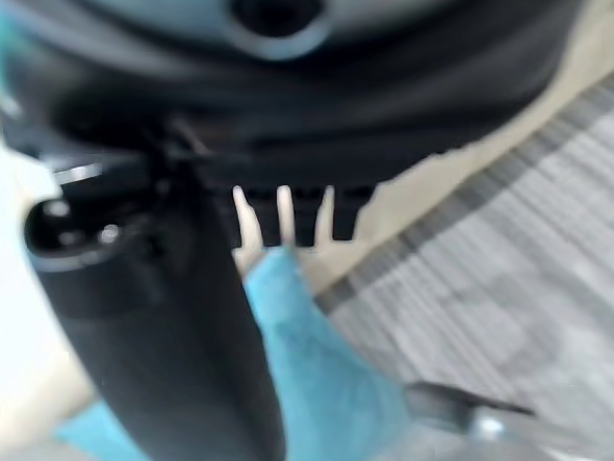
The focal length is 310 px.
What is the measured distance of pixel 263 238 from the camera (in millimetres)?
138

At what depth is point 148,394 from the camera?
0.063 m

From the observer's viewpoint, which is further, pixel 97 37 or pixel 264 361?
pixel 264 361

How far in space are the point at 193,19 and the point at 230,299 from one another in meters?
0.050

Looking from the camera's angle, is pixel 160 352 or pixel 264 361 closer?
pixel 160 352

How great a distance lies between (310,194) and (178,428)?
83 mm

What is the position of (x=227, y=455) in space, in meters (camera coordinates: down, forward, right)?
(0.057, 0.077, -0.020)

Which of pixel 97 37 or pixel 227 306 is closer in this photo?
pixel 97 37

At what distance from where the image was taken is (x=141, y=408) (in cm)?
6.5

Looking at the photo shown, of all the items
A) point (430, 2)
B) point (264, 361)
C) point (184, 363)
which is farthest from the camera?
point (264, 361)

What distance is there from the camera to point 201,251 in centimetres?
6.2

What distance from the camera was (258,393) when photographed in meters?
0.077

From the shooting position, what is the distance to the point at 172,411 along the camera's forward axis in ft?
0.218

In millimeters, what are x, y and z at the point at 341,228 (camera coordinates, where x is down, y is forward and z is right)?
(-1, 138, 15)

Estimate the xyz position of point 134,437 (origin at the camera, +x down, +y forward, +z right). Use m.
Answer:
(0.048, 0.070, -0.040)

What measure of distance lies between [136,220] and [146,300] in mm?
14

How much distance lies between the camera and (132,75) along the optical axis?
44 mm

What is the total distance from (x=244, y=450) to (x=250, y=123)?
0.079 meters

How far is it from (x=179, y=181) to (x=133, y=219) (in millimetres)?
11

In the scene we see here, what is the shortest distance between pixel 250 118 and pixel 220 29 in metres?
0.013

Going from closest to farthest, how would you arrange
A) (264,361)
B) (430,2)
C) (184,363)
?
(430,2)
(184,363)
(264,361)

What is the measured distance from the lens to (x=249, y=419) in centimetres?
7.6

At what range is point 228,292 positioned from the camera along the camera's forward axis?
68mm
